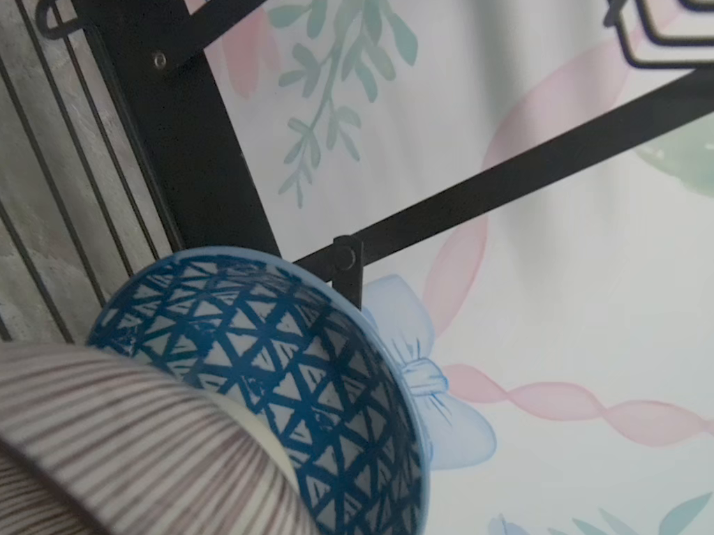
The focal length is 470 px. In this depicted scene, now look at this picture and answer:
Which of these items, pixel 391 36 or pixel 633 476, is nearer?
pixel 391 36

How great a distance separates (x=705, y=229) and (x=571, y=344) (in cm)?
8.4

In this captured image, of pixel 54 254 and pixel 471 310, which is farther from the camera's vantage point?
pixel 471 310

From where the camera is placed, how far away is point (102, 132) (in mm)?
200

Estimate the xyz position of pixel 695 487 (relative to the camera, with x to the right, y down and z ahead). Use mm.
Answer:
(210, 130, 294)

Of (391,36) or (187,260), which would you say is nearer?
(187,260)

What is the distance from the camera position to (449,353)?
297 mm

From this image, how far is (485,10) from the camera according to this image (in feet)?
0.78

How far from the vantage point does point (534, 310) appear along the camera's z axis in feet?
0.92

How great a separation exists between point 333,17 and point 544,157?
0.476ft

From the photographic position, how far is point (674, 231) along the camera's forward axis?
253mm

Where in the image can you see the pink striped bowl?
(40,495)

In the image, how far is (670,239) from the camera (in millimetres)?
254

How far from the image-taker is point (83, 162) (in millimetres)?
186

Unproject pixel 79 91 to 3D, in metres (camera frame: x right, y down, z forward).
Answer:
(-0.119, -0.070, 0.202)

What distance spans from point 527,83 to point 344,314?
177 millimetres

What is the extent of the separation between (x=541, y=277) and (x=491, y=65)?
4.29 inches

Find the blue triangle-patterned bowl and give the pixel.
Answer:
[272,350]

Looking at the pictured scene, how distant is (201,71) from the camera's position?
0.19 m
